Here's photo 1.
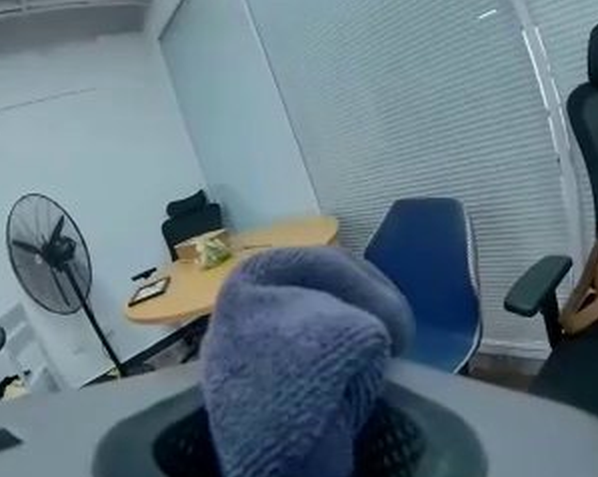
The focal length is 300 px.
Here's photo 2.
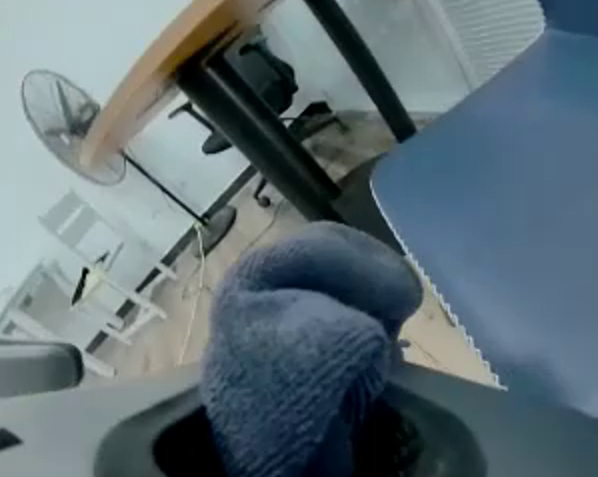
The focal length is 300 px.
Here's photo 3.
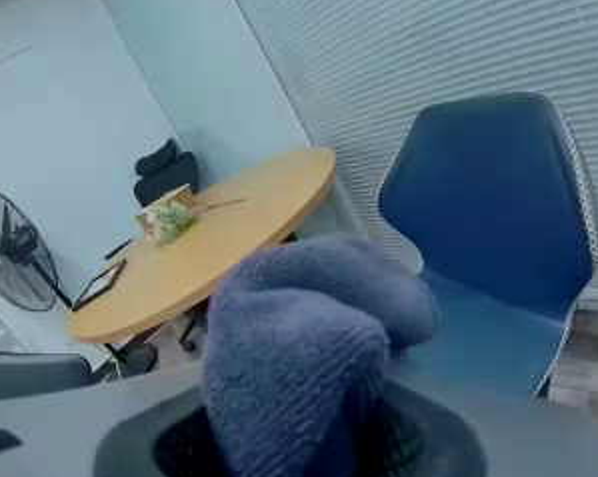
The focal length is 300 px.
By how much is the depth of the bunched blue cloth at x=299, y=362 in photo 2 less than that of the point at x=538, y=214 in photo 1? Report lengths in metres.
0.76
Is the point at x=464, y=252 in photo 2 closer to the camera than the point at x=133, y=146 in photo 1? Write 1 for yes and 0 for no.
1
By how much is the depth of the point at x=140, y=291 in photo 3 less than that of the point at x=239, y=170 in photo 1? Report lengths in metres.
1.26
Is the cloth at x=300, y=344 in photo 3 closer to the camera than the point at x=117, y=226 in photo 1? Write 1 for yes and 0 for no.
1
